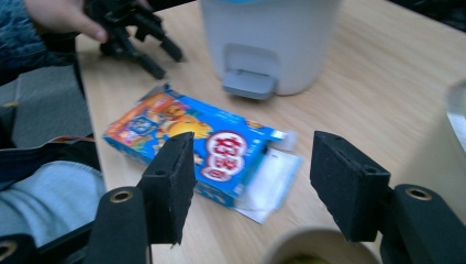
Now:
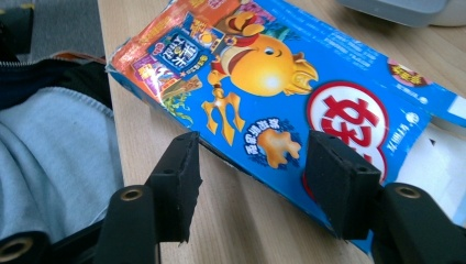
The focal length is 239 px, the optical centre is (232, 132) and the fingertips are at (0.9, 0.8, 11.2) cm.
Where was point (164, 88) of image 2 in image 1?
[133, 141]
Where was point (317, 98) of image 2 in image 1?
[211, 139]
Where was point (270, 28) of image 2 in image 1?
[188, 111]
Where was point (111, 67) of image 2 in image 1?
[104, 135]
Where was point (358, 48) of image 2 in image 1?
[232, 116]
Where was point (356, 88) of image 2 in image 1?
[231, 132]
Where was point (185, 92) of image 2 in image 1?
[144, 142]
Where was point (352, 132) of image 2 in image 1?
[229, 151]
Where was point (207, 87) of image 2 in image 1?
[155, 139]
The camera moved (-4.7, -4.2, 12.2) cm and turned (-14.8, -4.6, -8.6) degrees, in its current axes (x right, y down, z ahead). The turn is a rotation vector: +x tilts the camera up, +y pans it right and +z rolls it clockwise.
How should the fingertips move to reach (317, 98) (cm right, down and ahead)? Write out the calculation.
In image 1: (211, 139)
Lens distortion: small
With the camera's turn undone = (211, 139) rotated by (14.8, 4.6, 8.6) degrees = (234, 75)
Shift in x = 234 − 317 = -83 px
Pixels from centre = 234 − 232 = 2 px
Depth = (focal length × move right − pixels from centre × move ahead) / shift = (239 × (-4.7) − 2 × 12.2) / (-83) = (-1123.3 − 24.4) / (-83) = -1147.7 / (-83) = 13.8 cm
Right of the camera = (x − centre x) × depth / focal length = (317 − 232) × 13.8 / 239 = 4.9 cm
Down from the camera = (y − centre y) × depth / focal length = (98 − 132) × 13.8 / 239 = -2.0 cm
From the fingertips = (right, down, depth) − fingertips = (4.9, -2.0, 13.8) − (0.9, 0.8, 11.2) = (4.0, -2.8, 2.6) cm
Would closing now pinch that exact spot? no
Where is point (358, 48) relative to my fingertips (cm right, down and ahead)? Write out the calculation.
In image 1: (232, 116)
Lens distortion: small
With the camera's turn undone = (232, 116) rotated by (14.8, 4.6, 8.6) degrees = (259, 53)
Shift in x = 259 − 358 = -99 px
Pixels from centre = 259 − 232 = 27 px
Depth = (focal length × move right − pixels from centre × move ahead) / shift = (239 × (-4.7) − 27 × 12.2) / (-99) = (-1123.3 − 329.4) / (-99) = -1452.7 / (-99) = 14.7 cm
Right of the camera = (x − centre x) × depth / focal length = (358 − 232) × 14.7 / 239 = 7.7 cm
Down from the camera = (y − centre y) × depth / focal length = (48 − 132) × 14.7 / 239 = -5.2 cm
From the fingertips = (right, down, depth) − fingertips = (7.7, -5.2, 14.7) − (0.9, 0.8, 11.2) = (6.8, -6.0, 3.5) cm
Would closing now pinch that exact spot? no
